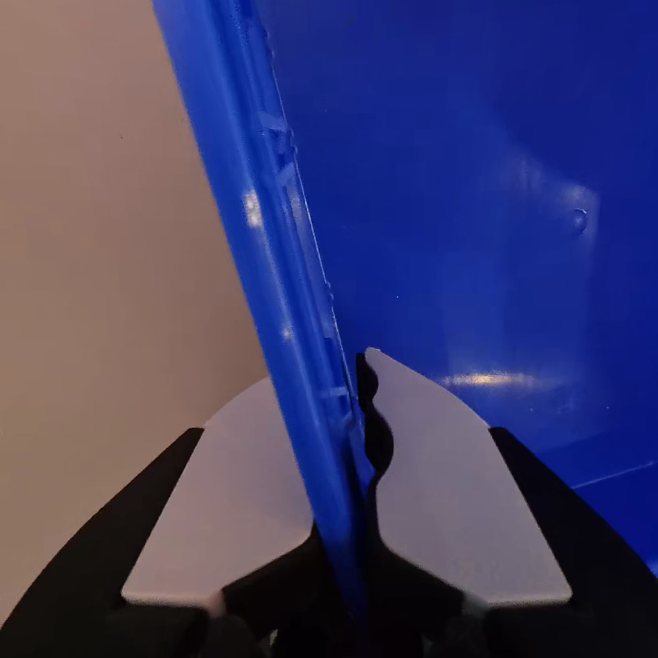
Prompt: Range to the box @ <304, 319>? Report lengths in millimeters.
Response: About 67mm from the camera.

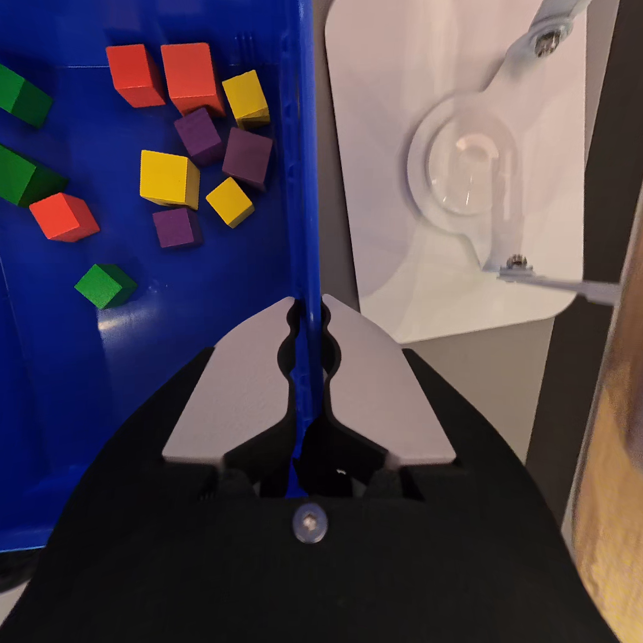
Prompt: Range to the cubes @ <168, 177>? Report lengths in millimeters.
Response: About 158mm from the camera.

